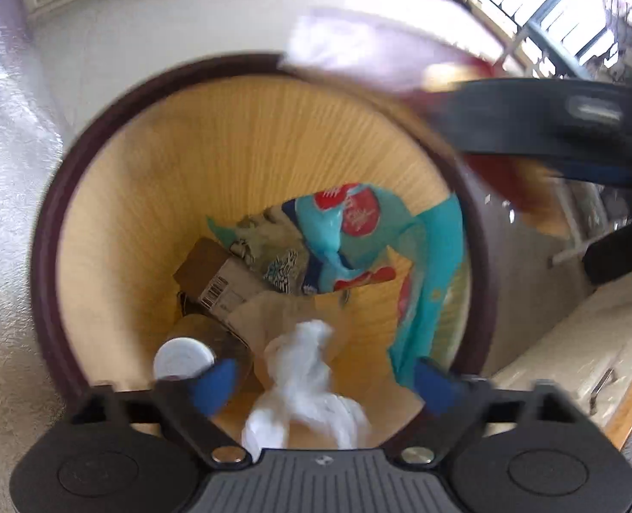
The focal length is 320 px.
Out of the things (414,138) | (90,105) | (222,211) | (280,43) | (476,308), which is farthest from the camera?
(280,43)

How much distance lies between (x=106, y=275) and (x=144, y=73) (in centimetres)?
91.6

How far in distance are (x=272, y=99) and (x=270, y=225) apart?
115mm

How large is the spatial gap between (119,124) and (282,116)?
0.351 feet

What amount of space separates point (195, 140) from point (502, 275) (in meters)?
0.883

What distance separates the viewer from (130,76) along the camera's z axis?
2.425ft

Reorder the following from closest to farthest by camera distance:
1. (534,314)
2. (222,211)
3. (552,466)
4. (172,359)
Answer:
(552,466)
(172,359)
(222,211)
(534,314)

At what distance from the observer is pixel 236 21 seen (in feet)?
3.018

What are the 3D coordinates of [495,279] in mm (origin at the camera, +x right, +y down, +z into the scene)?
(101, 11, 160)

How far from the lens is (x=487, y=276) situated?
0.525ft

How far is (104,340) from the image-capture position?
0.139m

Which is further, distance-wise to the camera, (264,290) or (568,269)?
(568,269)

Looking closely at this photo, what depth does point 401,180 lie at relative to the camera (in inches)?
8.03

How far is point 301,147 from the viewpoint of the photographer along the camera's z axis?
0.226 m

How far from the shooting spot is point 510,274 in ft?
2.698

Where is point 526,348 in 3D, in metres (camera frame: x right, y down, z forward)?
(0.614, 0.255, 0.756)

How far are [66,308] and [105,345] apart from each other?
1.39 inches

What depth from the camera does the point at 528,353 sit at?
728 millimetres

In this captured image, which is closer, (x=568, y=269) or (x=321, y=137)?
(x=321, y=137)

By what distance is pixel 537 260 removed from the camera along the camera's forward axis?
0.878 m

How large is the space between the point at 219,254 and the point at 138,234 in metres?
0.097

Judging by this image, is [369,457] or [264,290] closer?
[369,457]

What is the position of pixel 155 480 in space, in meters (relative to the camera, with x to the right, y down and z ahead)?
(-0.033, 0.044, 0.047)
